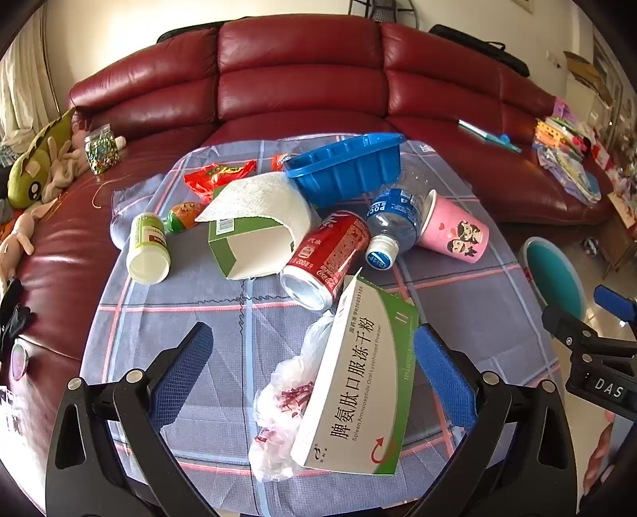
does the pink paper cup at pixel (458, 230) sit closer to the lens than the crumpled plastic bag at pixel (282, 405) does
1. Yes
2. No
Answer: 2
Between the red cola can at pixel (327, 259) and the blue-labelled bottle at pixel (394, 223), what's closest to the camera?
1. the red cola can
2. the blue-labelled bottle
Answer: 1
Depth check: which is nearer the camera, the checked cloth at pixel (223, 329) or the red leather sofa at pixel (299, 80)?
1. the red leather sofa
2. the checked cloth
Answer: 2
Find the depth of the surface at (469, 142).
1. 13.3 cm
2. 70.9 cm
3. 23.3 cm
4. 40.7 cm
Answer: 2
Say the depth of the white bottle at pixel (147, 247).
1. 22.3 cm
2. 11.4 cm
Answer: 1
